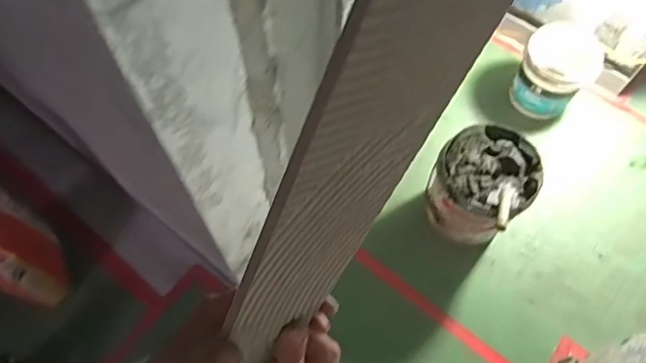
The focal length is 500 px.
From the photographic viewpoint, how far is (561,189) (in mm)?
1913

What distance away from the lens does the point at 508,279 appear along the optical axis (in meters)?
1.777

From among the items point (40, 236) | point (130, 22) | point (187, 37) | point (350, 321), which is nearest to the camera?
point (130, 22)

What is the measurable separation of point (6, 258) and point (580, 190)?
1.991 meters

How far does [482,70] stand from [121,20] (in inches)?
70.03

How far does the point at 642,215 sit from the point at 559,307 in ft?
1.680

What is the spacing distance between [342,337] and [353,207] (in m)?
1.464

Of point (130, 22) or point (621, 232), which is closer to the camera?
point (130, 22)

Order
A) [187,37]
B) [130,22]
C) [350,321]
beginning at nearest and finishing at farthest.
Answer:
[130,22] < [187,37] < [350,321]

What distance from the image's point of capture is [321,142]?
9.88 inches

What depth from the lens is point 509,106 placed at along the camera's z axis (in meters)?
2.126

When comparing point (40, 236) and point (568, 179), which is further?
point (568, 179)

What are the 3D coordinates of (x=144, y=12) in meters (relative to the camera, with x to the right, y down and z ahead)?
(-0.226, -0.211, 0.632)

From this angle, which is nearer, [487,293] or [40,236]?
[40,236]

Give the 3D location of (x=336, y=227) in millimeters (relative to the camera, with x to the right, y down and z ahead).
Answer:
(8, 32, 337)

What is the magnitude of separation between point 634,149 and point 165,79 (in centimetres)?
191.8

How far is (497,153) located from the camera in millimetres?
1609

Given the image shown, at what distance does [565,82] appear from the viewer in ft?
6.243

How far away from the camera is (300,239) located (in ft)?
1.050

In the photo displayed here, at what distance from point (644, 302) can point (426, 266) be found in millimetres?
740

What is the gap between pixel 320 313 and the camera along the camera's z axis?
1.490ft

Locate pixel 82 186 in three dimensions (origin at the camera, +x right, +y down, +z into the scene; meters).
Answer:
(-0.982, 0.024, 2.006)

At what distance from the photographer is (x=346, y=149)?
26.9 cm
